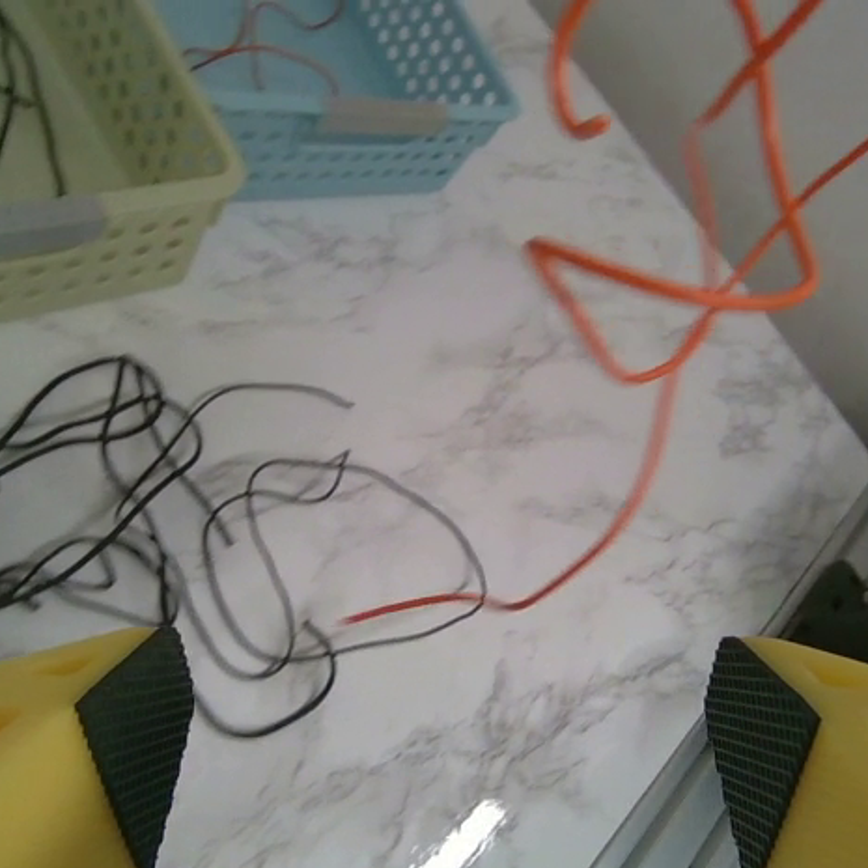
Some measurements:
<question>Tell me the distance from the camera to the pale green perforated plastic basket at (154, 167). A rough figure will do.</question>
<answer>345 mm</answer>
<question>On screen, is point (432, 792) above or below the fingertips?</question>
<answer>below</answer>
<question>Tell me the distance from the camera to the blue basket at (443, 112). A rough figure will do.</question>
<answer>392 mm</answer>
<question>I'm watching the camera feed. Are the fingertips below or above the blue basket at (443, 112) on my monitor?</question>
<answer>below</answer>
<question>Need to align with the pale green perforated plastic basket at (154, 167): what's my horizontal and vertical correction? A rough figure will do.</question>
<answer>145 mm left; 21 mm up</answer>
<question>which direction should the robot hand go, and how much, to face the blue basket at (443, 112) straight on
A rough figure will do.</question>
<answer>8 mm left; 39 mm up</answer>
